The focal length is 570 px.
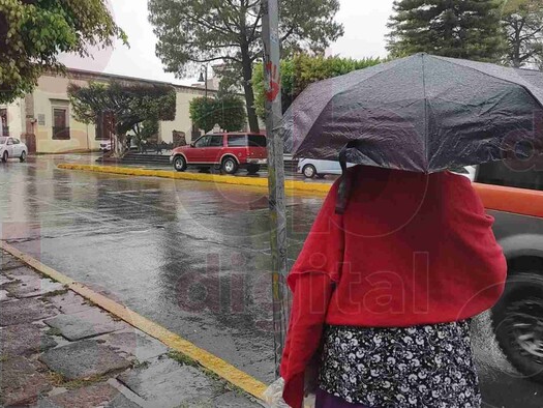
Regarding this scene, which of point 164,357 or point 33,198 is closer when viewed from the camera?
point 164,357

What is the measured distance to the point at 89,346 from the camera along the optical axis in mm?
4385

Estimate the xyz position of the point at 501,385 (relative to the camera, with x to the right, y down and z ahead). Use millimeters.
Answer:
(1511, 1195, 3652)

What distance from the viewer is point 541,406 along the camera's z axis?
339 centimetres

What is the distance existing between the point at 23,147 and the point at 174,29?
35.4ft

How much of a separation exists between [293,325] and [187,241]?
273 inches

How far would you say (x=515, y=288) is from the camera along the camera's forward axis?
12.4 feet

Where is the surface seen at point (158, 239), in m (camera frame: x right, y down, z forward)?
(-1.74, 0.55, 8.90)

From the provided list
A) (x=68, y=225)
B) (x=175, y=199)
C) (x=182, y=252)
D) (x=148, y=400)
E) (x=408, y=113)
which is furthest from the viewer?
(x=175, y=199)

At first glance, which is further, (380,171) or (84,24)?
(84,24)

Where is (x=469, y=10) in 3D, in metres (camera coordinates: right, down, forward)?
(9.64, -9.42, 27.18)

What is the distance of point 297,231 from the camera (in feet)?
30.9

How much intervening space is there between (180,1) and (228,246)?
87.9 ft

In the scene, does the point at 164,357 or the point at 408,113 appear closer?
the point at 408,113

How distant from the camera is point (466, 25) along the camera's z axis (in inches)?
1077

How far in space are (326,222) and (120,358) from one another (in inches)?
110

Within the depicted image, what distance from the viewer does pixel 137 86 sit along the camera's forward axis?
3282 cm

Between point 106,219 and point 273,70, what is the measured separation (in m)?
8.90

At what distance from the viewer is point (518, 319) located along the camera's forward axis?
377 centimetres

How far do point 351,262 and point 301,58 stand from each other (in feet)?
80.9

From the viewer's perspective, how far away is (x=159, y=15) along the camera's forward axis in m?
32.7

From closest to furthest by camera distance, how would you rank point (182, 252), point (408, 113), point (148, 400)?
point (408, 113), point (148, 400), point (182, 252)

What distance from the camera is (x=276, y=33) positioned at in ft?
9.37
